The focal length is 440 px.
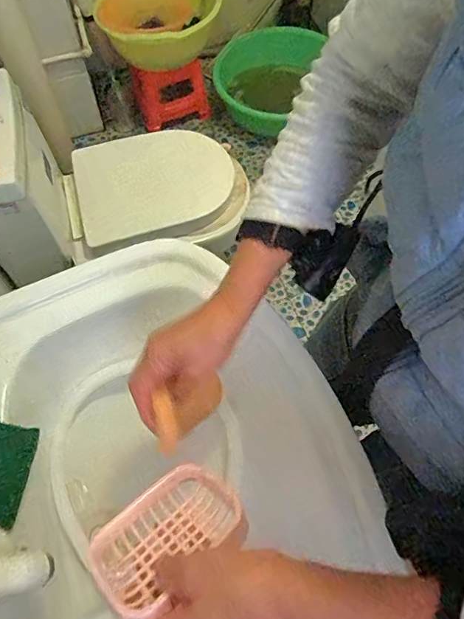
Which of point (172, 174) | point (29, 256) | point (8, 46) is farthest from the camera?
point (8, 46)

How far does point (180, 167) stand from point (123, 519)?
0.95 meters

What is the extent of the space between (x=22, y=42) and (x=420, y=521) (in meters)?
1.75

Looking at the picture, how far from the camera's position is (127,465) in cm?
58.0

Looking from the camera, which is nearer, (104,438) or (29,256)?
(104,438)

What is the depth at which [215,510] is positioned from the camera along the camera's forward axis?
0.41 meters

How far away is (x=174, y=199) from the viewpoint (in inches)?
43.77

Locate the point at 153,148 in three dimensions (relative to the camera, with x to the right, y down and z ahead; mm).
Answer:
(-219, -452, 1172)

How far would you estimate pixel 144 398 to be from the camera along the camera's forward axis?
0.41m

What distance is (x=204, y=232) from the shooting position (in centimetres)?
112.2

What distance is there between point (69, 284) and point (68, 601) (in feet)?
1.11

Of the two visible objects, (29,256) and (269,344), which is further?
(29,256)

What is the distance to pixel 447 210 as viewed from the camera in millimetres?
206

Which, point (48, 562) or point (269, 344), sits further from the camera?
point (269, 344)

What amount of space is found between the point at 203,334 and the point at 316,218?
0.459ft

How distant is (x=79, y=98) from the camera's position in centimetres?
170.7

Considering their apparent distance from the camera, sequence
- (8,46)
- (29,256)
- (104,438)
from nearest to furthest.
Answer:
1. (104,438)
2. (29,256)
3. (8,46)

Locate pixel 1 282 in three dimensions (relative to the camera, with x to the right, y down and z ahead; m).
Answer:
(-0.497, -0.059, 0.904)

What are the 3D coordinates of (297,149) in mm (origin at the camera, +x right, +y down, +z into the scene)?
(54, -135, 363)

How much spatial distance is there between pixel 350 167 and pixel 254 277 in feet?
0.40

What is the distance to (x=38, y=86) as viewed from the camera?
1551 mm

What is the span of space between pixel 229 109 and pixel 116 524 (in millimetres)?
1826

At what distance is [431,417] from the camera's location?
0.38 m
